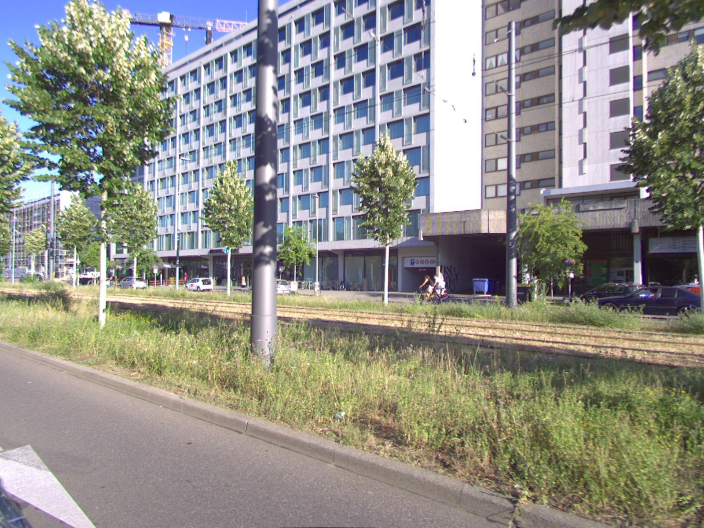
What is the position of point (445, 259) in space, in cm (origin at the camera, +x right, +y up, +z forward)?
(841, 36, 4022)

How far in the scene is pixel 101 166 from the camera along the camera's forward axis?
330 inches

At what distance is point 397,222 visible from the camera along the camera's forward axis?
1796 centimetres

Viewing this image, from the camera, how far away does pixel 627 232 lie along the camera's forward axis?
118 ft

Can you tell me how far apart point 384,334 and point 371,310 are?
692cm

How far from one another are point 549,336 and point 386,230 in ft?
29.6

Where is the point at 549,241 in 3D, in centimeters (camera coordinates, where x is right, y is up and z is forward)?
(1213, 136, 2770)

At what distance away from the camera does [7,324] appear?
9.74 metres

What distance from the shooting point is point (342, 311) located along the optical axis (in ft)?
54.1

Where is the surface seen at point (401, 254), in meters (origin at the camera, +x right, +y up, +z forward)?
(4.80, 0.88, 43.34)

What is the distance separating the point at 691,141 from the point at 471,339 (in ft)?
26.6

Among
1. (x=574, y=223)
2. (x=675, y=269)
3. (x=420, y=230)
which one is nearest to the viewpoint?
(x=574, y=223)

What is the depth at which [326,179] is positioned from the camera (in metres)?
46.3

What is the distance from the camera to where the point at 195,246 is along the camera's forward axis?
59899mm

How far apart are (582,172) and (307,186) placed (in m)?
26.6

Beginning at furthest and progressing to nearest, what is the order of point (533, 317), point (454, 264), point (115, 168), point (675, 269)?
point (675, 269)
point (454, 264)
point (533, 317)
point (115, 168)

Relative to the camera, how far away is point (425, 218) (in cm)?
3623

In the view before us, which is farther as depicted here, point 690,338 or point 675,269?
point 675,269

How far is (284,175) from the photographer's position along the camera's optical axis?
165 feet

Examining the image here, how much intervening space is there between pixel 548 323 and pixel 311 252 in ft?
95.6

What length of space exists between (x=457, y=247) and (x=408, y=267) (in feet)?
16.2

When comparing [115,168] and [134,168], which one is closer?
[115,168]

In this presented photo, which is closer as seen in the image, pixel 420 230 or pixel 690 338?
pixel 690 338
